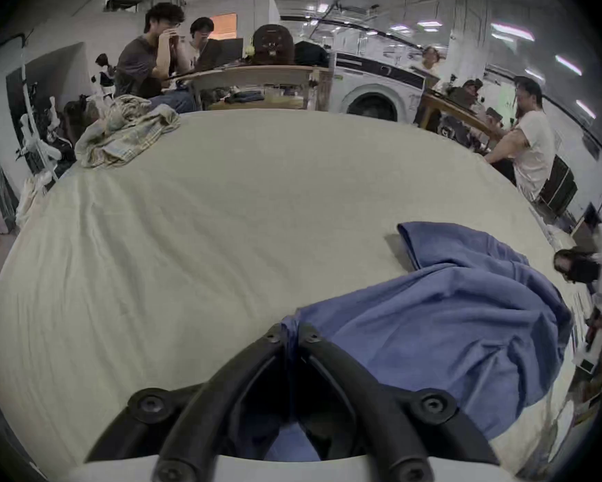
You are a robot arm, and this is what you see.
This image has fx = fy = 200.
Which sits closer to the camera, the spot at (147, 264) or the spot at (279, 152), in this frame?
spot at (147, 264)
What's the spatial distance between the spot at (147, 264) and the spot at (417, 204), in inches? Digits only.
15.3
Please give distance of the spot at (183, 365) from the spot at (167, 308). [inches] Digits only.
2.2
Which object, the spot at (450, 175) or the spot at (417, 204), has more distance to the camera?
spot at (450, 175)
How much distance separates the camera from the spot at (196, 364), in inches? Digits only.
4.9
Now find how far the spot at (279, 152) is from the spot at (196, 364). [inches] Digits only.
14.1
Guess how far the spot at (183, 365) is from the lens. [inches] Digits only.
4.7
